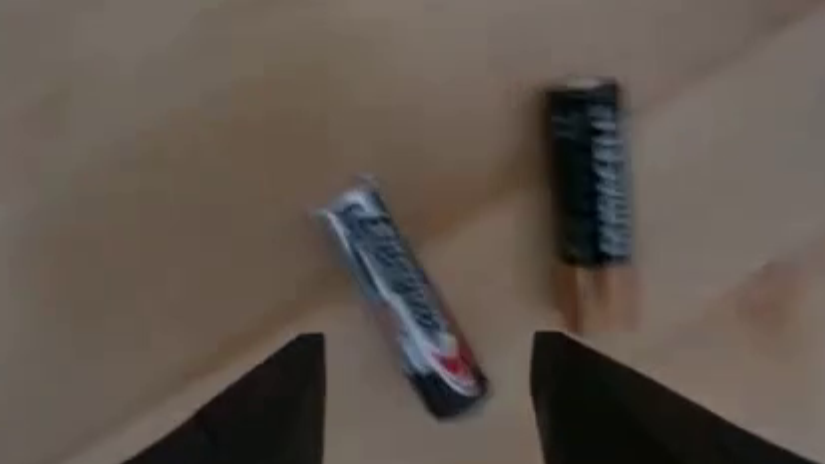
The real-world width of the batteries is close to 1.3 cm.
The longest visible dimension of the batteries is 5.1 cm.
From the lens, the batteries is about 12.3 cm away.
